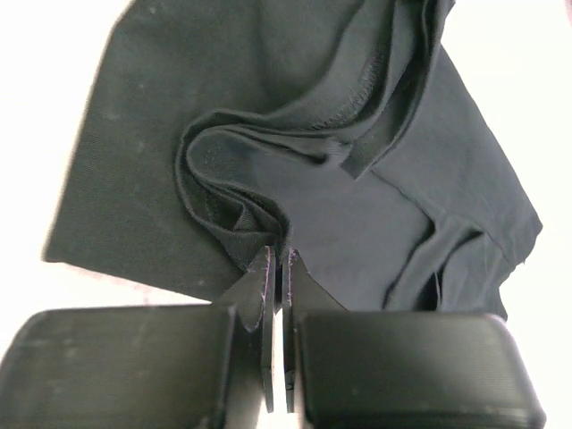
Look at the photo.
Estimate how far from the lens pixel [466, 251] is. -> 380 mm
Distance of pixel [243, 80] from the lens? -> 185 mm
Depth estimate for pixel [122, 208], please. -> 169 mm
